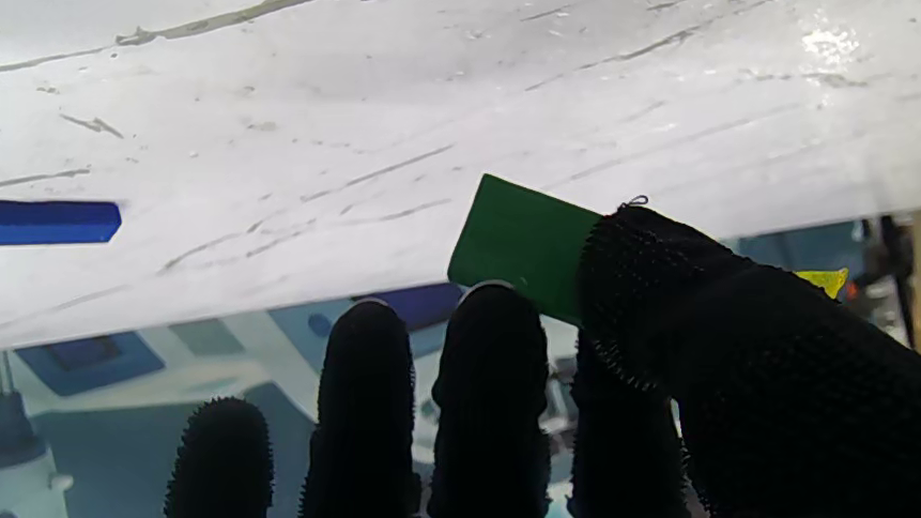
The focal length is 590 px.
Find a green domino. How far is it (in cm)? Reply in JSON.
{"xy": [518, 244], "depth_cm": 10.4}
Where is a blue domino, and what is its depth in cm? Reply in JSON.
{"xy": [18, 221], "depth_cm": 14.7}
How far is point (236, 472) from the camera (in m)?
0.124
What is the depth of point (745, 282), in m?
0.074
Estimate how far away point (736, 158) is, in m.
0.261
